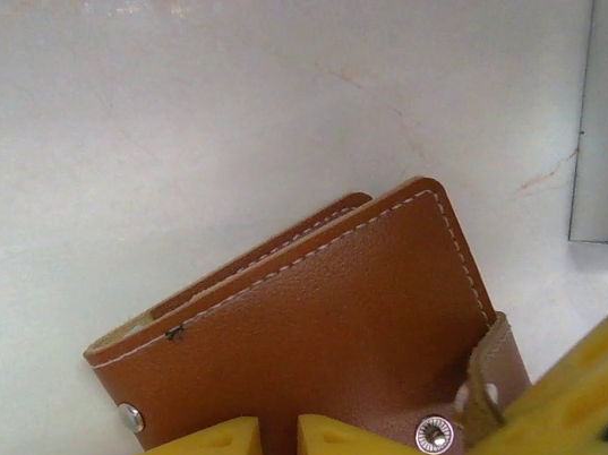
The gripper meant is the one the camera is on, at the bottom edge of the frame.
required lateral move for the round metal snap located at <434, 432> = right
